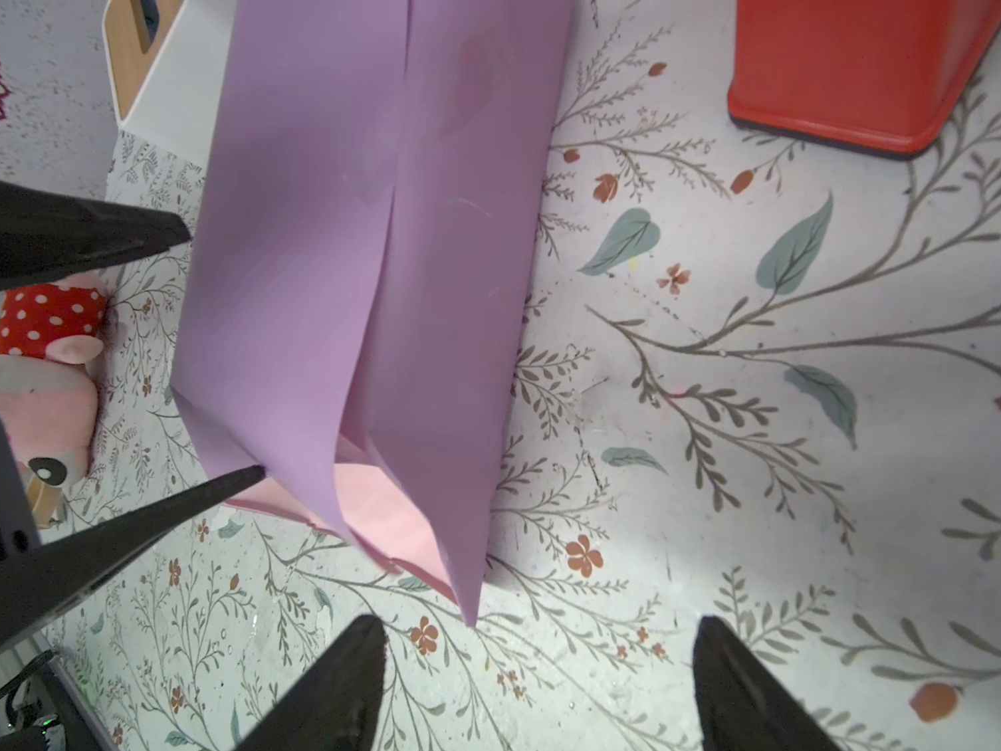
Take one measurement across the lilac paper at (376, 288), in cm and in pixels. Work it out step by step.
Real span ≈ 13.6 cm
Edges: (193, 260), (519, 311)
Span in pixels = √((519 − 193)² + (311 − 260)²) = 330 px
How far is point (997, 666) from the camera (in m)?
0.113
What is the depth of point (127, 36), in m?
0.357
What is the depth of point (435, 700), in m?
0.196
